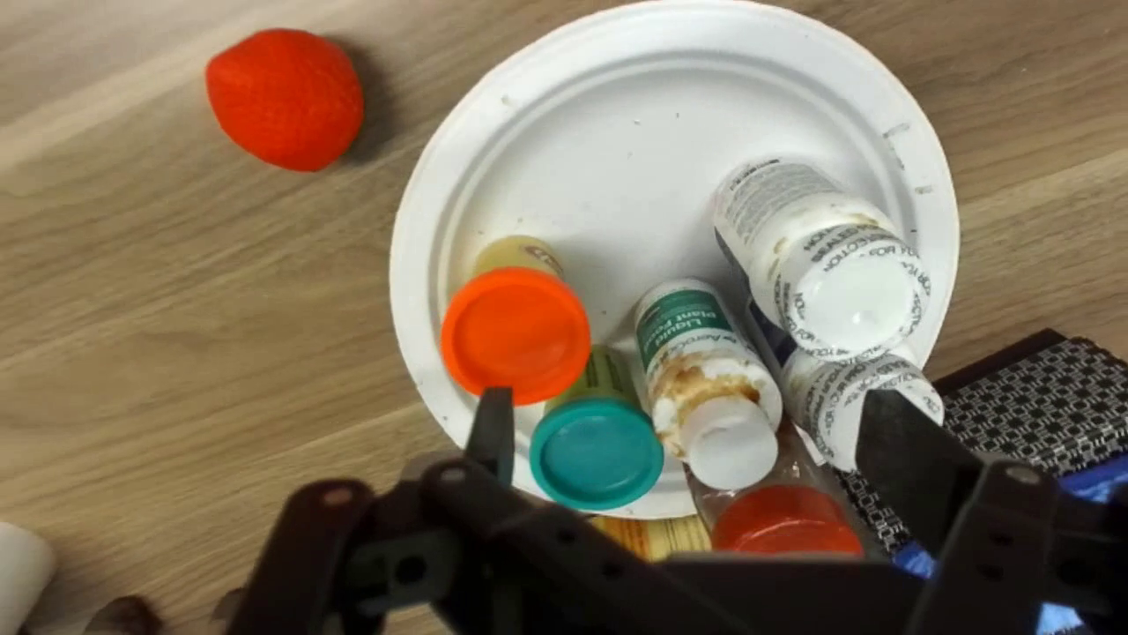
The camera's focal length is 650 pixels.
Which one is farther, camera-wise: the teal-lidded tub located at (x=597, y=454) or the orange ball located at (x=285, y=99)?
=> the teal-lidded tub
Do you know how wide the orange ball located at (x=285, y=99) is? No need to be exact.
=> 5 centimetres
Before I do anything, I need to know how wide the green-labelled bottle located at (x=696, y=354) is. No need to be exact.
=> 4 centimetres
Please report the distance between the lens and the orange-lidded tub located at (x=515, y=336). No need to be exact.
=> 22 centimetres
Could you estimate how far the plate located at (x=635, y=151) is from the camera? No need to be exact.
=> 24 centimetres
